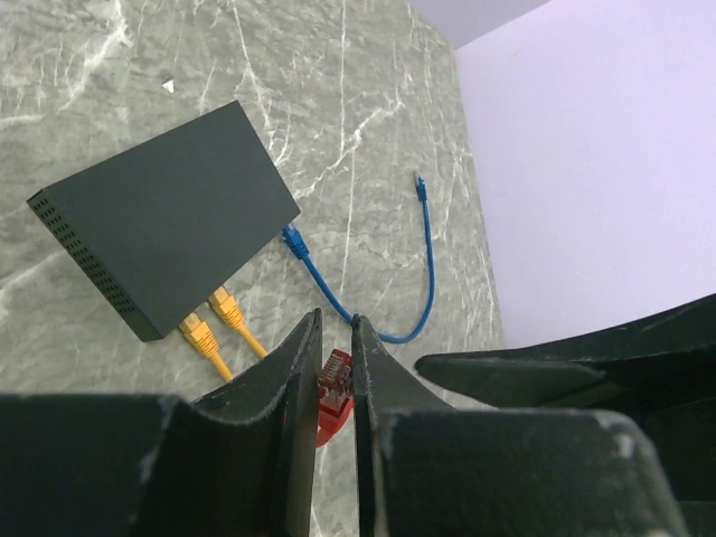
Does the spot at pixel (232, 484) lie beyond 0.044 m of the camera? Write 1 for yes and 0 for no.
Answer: 1
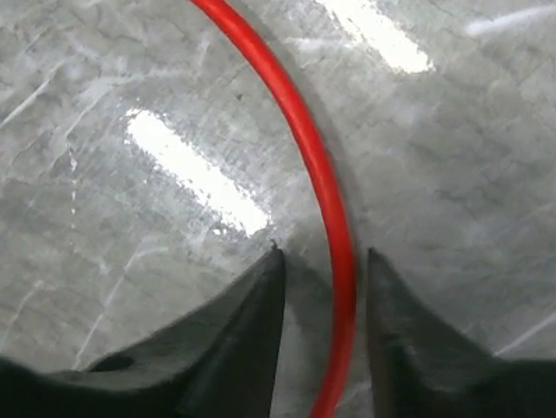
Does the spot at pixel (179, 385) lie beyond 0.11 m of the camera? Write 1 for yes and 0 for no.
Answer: 0
